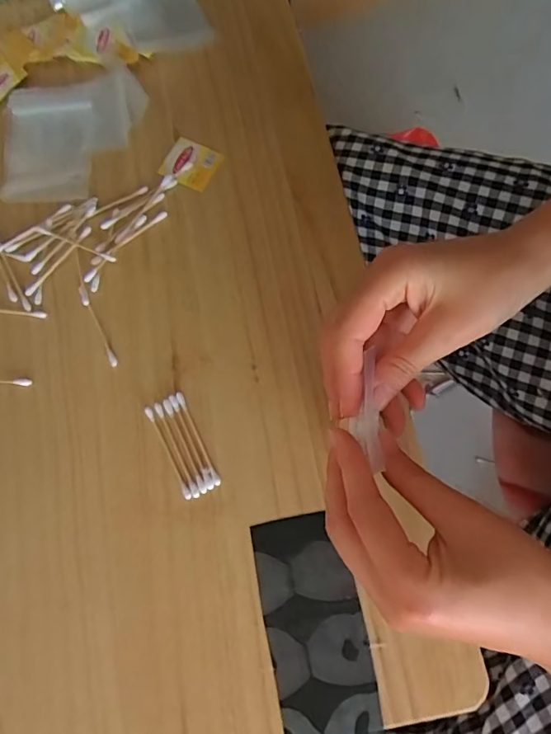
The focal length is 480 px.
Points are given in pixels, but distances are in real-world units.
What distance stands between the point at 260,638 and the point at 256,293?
24.0 centimetres

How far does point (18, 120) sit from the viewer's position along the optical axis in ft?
1.400

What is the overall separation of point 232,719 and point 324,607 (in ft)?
0.280

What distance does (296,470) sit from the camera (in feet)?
1.092

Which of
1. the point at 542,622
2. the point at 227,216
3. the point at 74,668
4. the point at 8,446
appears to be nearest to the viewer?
the point at 542,622

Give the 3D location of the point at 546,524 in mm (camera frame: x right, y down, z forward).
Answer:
(211, 122, 376)

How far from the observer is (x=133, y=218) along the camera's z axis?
390 millimetres

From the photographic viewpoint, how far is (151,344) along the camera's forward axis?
0.364 meters

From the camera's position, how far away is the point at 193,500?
32.8 centimetres

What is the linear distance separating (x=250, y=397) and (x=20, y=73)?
1.202 feet

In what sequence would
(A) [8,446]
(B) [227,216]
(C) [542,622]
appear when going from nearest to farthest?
(C) [542,622], (A) [8,446], (B) [227,216]

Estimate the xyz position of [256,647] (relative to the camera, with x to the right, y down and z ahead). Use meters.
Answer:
(-0.012, 0.177, 0.304)

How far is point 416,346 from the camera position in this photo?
251 millimetres

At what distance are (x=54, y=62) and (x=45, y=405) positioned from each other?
1.051 feet

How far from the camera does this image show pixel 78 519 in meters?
0.334

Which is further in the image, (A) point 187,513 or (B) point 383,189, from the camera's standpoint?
(B) point 383,189

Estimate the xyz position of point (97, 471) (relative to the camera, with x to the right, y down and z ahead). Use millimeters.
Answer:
(-126, 74, 341)

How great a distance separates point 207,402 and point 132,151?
229mm

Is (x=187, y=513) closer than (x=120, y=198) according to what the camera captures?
Yes

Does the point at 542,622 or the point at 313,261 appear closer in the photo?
the point at 542,622

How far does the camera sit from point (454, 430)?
0.873 meters

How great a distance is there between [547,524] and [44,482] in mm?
379

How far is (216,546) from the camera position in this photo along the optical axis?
32.1cm
